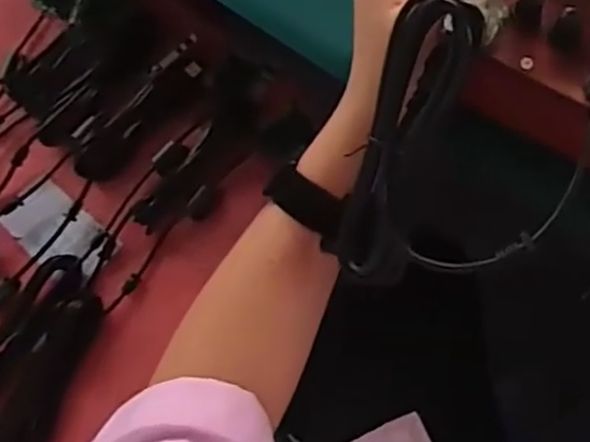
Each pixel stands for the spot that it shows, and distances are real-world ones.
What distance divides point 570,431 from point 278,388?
0.477 meters

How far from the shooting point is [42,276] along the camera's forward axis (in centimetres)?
64.1

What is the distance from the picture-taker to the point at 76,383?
2.075 feet

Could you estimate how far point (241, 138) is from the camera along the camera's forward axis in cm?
66.3

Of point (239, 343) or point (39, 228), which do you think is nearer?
point (239, 343)

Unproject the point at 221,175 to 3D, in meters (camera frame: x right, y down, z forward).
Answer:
(-0.067, -0.043, 0.658)

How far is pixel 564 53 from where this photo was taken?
32.1 centimetres

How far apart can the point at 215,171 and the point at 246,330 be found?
0.300 metres

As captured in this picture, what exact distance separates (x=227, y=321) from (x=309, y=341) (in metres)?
0.049

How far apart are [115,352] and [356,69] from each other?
38.0 centimetres

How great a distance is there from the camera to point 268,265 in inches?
14.75

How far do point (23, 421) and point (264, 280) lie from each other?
342 millimetres

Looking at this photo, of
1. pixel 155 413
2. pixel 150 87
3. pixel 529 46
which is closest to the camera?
pixel 529 46

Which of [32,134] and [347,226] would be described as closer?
[347,226]

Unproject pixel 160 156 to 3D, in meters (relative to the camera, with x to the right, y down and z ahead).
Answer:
(-0.121, -0.060, 0.656)

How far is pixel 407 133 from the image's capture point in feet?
1.065

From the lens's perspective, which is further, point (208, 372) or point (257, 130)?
point (257, 130)

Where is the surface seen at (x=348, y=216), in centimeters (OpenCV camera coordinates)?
(2.7, -0.2, 35.0)

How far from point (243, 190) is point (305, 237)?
0.987 ft

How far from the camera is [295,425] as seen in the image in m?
0.729

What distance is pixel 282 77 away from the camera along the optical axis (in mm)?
681

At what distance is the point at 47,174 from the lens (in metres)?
0.664

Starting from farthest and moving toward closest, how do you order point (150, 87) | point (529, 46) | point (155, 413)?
1. point (150, 87)
2. point (155, 413)
3. point (529, 46)
